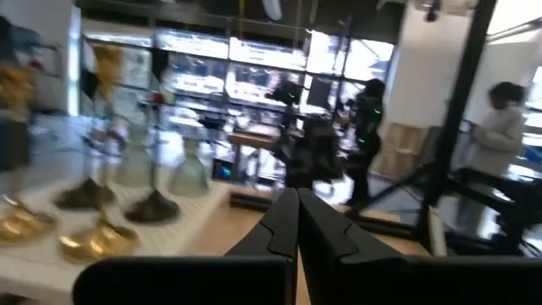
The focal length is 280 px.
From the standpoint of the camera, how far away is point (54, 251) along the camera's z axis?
27.4 centimetres

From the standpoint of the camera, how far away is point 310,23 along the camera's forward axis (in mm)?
4669

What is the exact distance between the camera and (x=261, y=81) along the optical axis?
4.781 meters

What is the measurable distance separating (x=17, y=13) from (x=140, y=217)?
19.803ft

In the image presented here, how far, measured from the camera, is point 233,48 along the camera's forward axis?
4.819m

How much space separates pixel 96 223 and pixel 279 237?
0.354m

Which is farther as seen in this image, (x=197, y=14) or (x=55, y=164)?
(x=197, y=14)

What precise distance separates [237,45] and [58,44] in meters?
3.190

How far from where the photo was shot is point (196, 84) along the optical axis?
196.83 inches

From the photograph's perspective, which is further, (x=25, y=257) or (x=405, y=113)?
(x=405, y=113)

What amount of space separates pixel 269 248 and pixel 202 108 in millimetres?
5197

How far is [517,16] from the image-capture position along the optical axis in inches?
151.85

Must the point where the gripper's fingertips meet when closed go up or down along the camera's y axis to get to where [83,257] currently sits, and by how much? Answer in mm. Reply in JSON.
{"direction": "down", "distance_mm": 79}

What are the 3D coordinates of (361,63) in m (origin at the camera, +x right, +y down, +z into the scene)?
(1.509, -1.577, 4.678)

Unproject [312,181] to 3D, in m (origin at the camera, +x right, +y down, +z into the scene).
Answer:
(0.090, 0.060, 0.619)

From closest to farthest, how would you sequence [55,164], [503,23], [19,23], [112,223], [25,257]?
[25,257] → [112,223] → [55,164] → [503,23] → [19,23]

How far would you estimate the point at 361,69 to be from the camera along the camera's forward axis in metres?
4.689

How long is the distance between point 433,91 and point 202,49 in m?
4.045

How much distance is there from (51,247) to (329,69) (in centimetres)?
478.5

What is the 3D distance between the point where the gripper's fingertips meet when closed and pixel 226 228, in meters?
0.626

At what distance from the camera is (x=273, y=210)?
8.3cm

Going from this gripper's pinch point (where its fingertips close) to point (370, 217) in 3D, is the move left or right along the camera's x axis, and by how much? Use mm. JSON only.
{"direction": "right", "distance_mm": 302}

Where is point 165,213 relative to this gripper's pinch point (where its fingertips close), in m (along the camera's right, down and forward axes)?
(-0.154, 0.060, 0.258)

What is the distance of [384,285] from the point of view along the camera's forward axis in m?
0.040

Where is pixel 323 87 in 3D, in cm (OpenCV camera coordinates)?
(63.2, -85.3, 346.3)

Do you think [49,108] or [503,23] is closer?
[503,23]

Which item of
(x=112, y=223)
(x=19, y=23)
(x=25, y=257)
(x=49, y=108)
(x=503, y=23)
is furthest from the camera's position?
(x=49, y=108)
